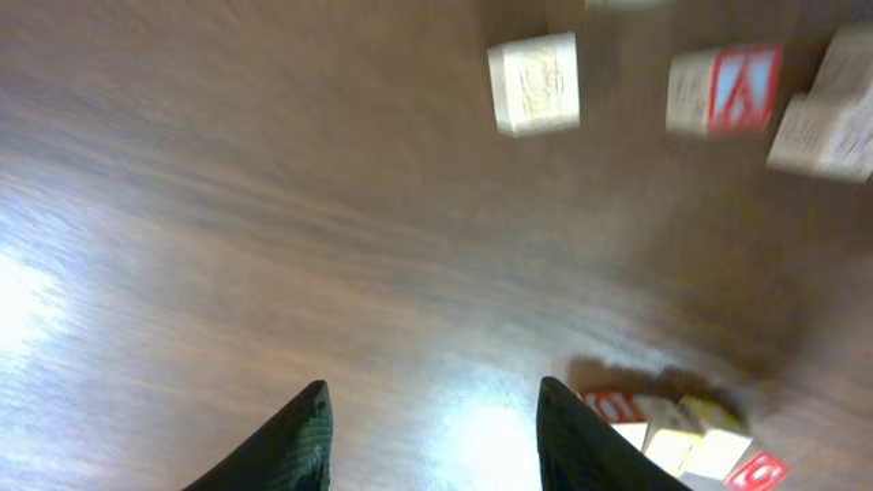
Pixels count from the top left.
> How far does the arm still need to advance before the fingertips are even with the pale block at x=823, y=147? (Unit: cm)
About 13 centimetres.
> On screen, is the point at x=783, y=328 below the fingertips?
No.
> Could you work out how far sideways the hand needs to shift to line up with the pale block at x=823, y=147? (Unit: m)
Right: 0.18 metres.
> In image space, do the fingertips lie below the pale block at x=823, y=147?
Yes.
